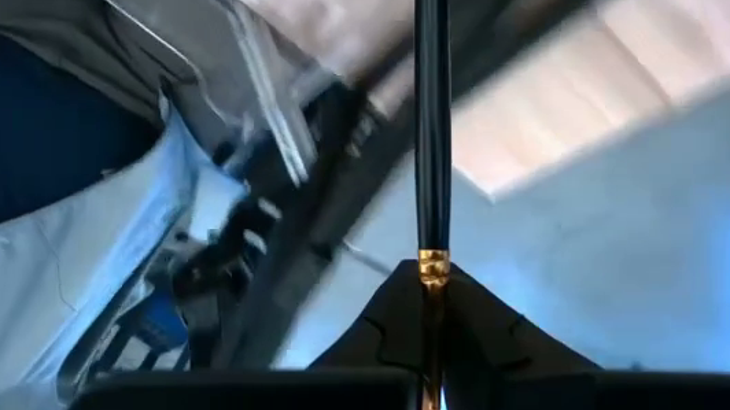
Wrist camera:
Query: Assess if point (x=350, y=135) is at a larger distance from the camera than point (x=619, y=228).
Result: no
Query: closer one? point (x=170, y=119) / point (x=511, y=202)
Answer in a sentence.
Result: Looking at point (x=170, y=119) and point (x=511, y=202), what sits nearer the lens is point (x=511, y=202).
Query: Point (x=176, y=99) is how far from the camera? Answer in a sentence.
Result: The estimated depth of point (x=176, y=99) from the camera is 69.7 cm.
Query: I want the one farther from the camera, point (x=190, y=291) or point (x=531, y=162). Answer in a sentence.
Result: Ranking point (x=190, y=291) and point (x=531, y=162) by depth, the farther comes out as point (x=190, y=291).
